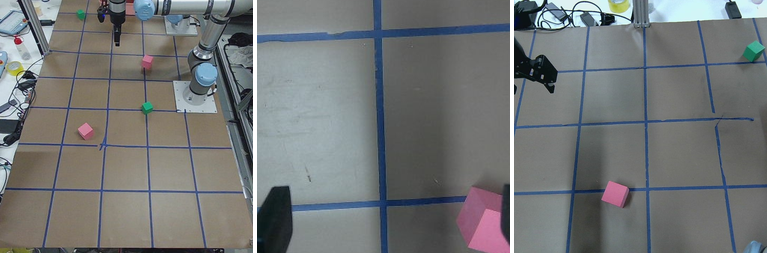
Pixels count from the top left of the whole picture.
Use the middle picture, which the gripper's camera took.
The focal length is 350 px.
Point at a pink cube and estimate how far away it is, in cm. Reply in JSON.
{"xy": [485, 230], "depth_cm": 44.8}
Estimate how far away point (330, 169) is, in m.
0.484
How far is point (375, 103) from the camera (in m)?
0.463
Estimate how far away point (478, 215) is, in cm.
45.6
